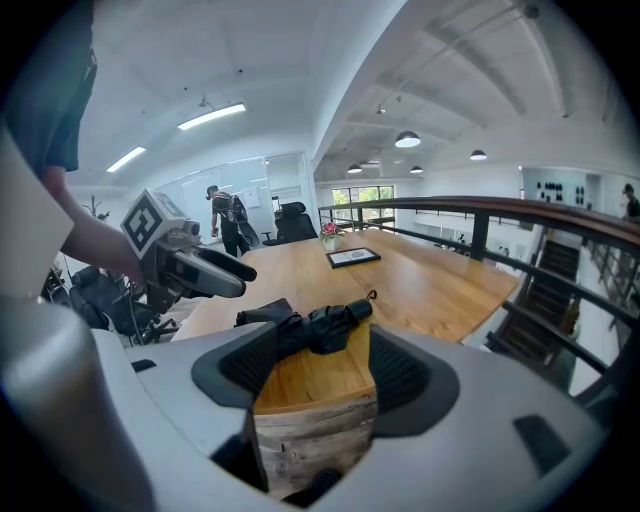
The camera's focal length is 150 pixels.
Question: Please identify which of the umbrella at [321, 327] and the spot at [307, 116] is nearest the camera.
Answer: the umbrella at [321, 327]

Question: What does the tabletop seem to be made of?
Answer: The tabletop seems to be made of wood.

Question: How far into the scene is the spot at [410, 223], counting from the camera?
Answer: 623 centimeters

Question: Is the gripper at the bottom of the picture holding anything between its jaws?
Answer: No, its jaws are open and not gripping anything.

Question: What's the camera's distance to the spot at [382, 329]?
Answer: 8 centimeters

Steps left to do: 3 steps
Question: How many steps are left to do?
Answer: There are 3 steps left to do.

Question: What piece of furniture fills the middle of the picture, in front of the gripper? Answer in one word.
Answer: Table

